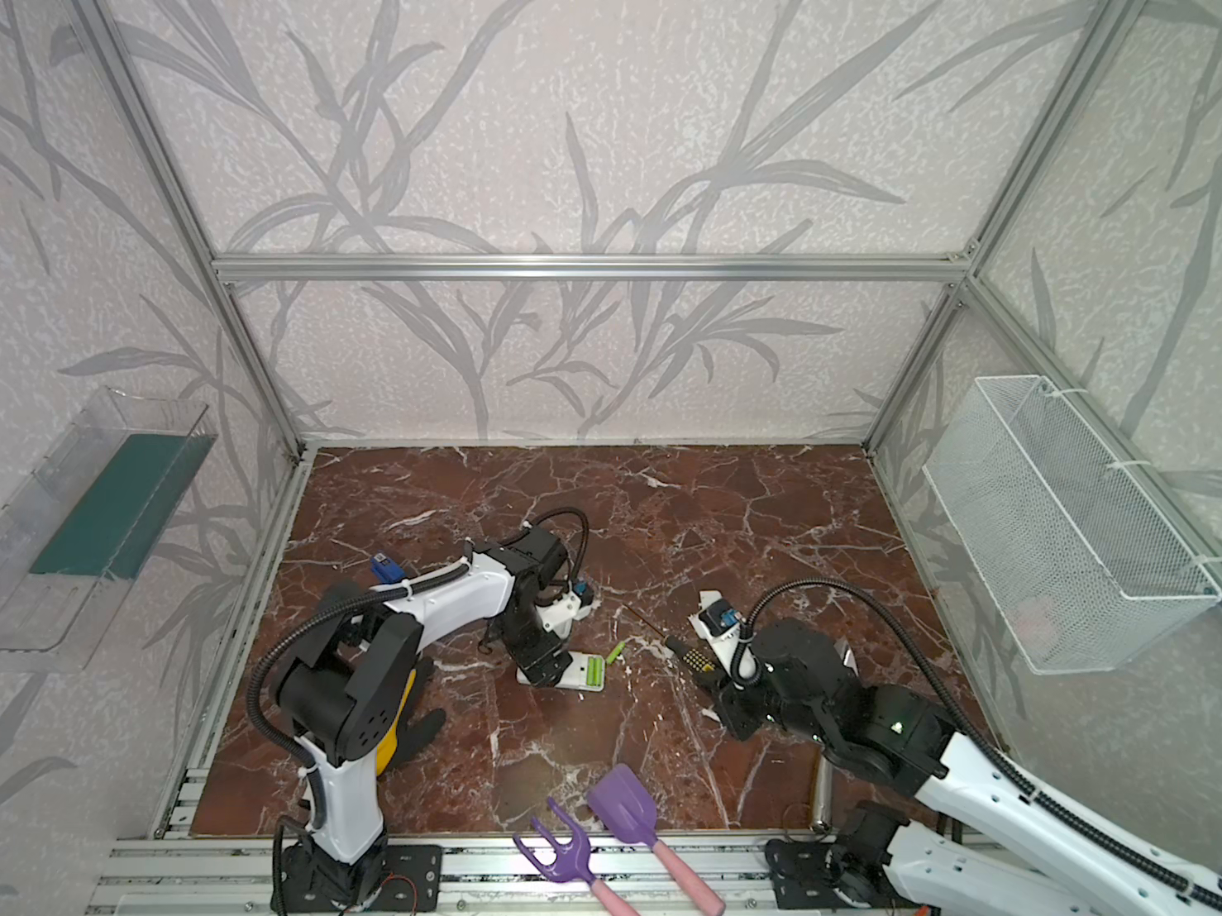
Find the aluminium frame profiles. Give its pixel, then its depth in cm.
(307, 450), 127.9 cm
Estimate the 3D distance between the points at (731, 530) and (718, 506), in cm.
5.8
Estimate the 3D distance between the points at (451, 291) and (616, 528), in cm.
50.5
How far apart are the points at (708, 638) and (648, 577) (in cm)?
36.7
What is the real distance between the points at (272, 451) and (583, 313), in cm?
68.1
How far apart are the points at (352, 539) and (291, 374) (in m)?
0.340
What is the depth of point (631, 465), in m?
1.216
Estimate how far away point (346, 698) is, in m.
0.500
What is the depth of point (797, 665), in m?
0.563
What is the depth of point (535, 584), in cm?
73.4
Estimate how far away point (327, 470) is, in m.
1.214
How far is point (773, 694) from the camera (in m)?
0.596
